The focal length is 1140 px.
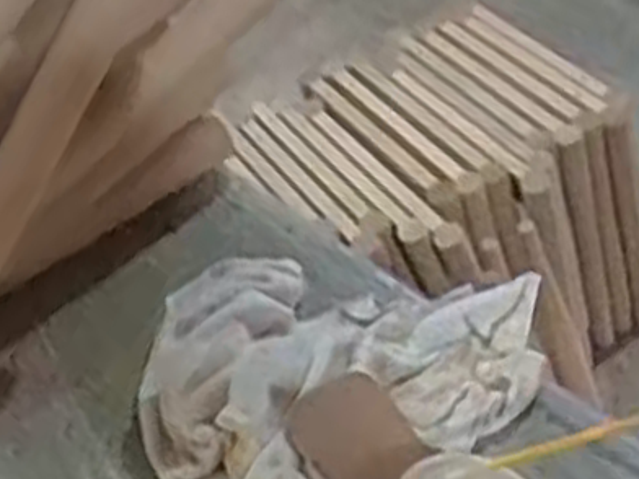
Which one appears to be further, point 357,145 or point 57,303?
point 357,145

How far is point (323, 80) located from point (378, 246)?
11.73 inches

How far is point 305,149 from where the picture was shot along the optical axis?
154.3 cm

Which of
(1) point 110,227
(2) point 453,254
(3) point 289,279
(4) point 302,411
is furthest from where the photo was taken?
(2) point 453,254

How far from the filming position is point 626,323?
1.75 metres

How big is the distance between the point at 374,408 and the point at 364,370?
30 mm

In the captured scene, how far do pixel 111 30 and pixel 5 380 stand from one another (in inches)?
9.39

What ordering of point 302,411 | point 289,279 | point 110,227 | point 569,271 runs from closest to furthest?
point 302,411, point 289,279, point 110,227, point 569,271

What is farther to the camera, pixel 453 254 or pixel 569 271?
pixel 569 271

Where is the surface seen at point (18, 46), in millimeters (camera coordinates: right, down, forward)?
(-182, -117, 681)

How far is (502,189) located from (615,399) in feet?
1.72

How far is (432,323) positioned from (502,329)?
4.4 centimetres

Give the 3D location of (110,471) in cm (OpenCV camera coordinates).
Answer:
(-12.5, 13.8, 67.5)

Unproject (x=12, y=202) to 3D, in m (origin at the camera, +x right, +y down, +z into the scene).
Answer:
(-0.190, -0.023, 0.695)

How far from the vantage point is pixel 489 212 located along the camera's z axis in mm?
1458

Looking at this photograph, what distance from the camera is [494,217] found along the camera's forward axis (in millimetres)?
1464

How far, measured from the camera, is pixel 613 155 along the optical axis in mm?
1550

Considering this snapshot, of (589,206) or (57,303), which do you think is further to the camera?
(589,206)

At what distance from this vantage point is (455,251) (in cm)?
143.9

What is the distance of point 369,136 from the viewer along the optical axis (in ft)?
5.08

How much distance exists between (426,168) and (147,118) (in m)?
0.71

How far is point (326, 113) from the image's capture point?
1.57 metres

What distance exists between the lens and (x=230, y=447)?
0.66m
